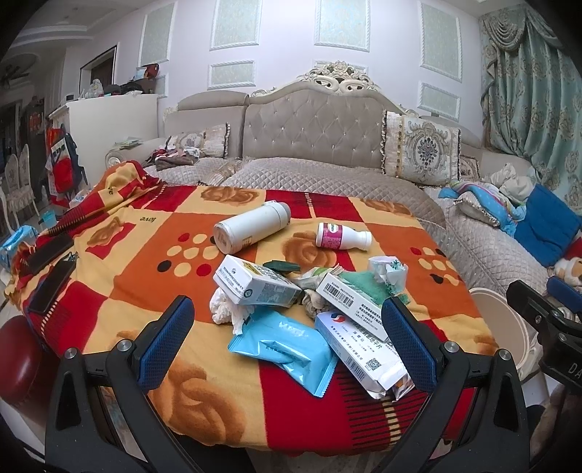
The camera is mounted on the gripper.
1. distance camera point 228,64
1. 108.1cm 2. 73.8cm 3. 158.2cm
3
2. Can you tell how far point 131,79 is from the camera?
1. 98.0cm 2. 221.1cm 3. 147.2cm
3
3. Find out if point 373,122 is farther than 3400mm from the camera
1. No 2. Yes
1
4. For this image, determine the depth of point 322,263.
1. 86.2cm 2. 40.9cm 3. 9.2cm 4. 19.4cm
2
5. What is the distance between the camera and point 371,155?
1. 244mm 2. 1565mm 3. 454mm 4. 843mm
2
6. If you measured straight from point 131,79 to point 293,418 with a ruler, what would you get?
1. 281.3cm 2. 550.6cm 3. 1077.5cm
1
